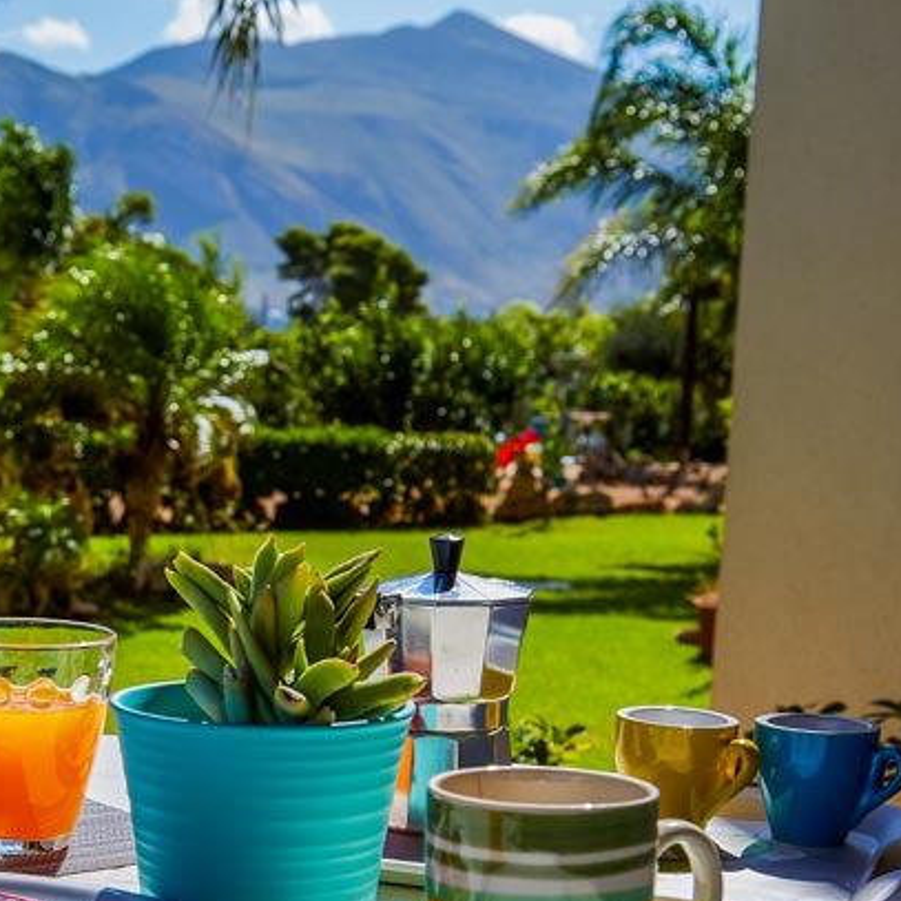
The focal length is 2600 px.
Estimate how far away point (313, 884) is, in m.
0.97
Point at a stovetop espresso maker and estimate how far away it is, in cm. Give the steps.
Position in the image: (452, 667)
Edges: (421, 829), (459, 534)
Size in pixels = sqrt((459 - 421)**2 + (829 - 534)**2) = 297 px
Physical size ~ 12.6 cm
Distance from the camera = focal length * physical size / size in pixels = 2600 * 12.6 / 297 = 110.3 cm
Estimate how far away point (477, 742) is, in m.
1.11
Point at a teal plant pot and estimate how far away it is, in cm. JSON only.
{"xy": [262, 822], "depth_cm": 96.2}
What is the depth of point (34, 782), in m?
1.12
